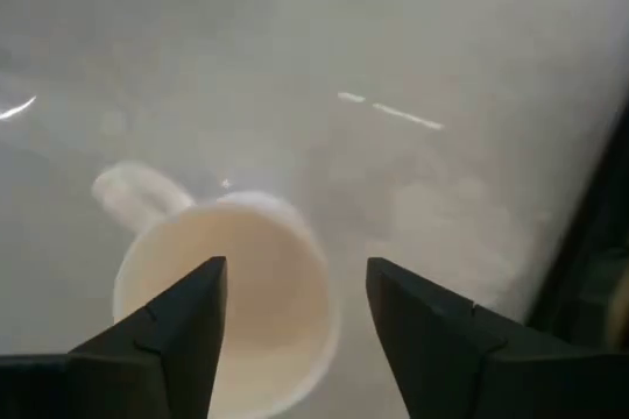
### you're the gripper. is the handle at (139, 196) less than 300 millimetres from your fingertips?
Yes

